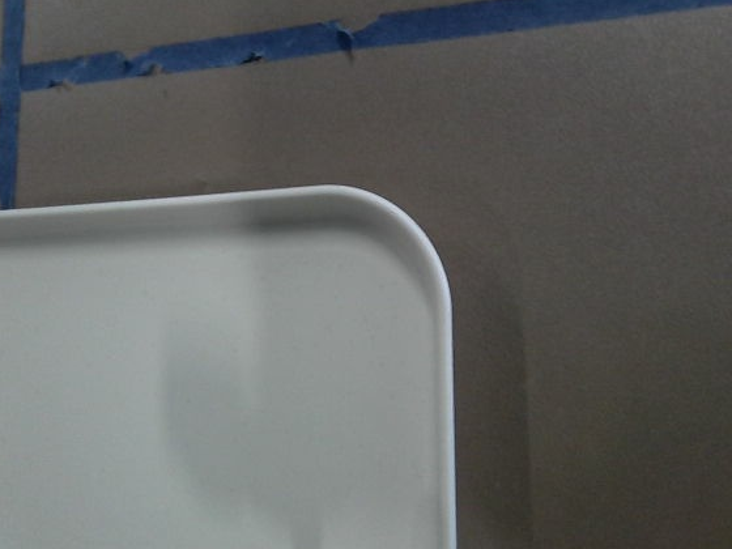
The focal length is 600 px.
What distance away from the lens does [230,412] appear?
0.593 ft

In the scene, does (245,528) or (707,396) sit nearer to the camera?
(707,396)

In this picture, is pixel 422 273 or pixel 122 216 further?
pixel 122 216

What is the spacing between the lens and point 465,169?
6.52 inches

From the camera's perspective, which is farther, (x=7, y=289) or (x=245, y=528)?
(x=7, y=289)

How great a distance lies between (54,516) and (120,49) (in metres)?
0.156

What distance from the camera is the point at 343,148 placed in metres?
0.178

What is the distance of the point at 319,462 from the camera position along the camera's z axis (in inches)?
6.73

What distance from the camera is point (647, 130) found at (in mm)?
152

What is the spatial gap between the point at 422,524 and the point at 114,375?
0.106 m

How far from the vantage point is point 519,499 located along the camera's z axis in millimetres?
155

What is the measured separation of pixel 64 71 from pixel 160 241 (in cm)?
7.6

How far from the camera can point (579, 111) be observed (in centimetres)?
15.7

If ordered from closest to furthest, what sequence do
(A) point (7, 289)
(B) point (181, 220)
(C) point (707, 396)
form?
(C) point (707, 396) < (B) point (181, 220) < (A) point (7, 289)

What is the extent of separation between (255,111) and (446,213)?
0.069 m

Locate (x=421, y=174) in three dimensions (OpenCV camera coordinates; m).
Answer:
(0.016, -0.028, 0.170)

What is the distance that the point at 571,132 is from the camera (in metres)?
0.158

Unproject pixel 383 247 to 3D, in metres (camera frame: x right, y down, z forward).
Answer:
(0.005, -0.008, 0.169)

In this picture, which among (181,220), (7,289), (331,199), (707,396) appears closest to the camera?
(707,396)

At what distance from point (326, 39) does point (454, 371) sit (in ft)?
0.346

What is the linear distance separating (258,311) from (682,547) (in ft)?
0.413

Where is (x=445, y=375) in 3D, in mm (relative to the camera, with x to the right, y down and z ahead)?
(20, 26, 155)

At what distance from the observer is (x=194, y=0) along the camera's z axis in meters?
0.198
